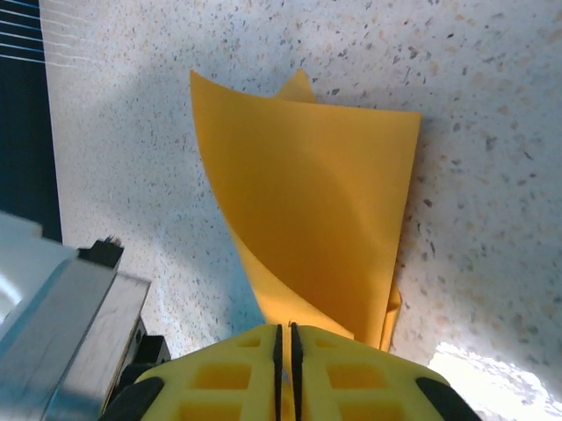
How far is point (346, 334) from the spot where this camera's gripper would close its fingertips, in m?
0.03

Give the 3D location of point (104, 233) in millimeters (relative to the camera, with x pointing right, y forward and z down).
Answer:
(-204, 393, 23)

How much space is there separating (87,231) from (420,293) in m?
0.47

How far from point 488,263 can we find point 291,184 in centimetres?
6.8

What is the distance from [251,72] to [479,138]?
10.7 cm

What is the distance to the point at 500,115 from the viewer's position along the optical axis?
0.09 m

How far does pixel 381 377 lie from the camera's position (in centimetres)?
6.6

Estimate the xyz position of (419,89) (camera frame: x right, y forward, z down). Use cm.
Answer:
(4.1, 10.1, -3.7)

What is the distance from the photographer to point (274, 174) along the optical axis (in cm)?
13.1

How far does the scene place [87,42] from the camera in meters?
0.37

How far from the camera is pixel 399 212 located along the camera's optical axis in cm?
10.7

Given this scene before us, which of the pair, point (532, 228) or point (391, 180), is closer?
point (532, 228)

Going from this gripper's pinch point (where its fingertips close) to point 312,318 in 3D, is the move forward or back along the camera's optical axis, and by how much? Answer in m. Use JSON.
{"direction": "forward", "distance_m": 0.030}

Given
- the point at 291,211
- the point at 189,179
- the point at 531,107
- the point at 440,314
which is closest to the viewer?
the point at 531,107

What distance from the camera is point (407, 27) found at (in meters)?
0.10

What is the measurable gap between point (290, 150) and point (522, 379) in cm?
9.8

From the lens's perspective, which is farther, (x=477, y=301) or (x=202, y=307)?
(x=202, y=307)

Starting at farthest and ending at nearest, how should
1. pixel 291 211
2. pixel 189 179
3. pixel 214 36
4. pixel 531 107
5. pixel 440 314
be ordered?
pixel 189 179, pixel 214 36, pixel 291 211, pixel 440 314, pixel 531 107

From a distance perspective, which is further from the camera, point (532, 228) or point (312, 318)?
point (312, 318)

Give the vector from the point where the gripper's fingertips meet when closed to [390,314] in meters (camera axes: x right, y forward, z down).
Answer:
(0.035, 0.021, -0.001)

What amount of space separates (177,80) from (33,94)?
53.2 centimetres

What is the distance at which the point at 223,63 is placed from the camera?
0.18 meters

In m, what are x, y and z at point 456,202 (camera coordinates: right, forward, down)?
(0.049, 0.097, -0.003)

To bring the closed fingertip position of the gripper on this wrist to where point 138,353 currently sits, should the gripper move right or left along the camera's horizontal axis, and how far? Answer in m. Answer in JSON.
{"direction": "left", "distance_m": 0.071}

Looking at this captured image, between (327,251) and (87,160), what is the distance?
0.40 meters

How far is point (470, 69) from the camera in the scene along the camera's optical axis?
0.09 meters

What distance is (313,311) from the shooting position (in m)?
0.12
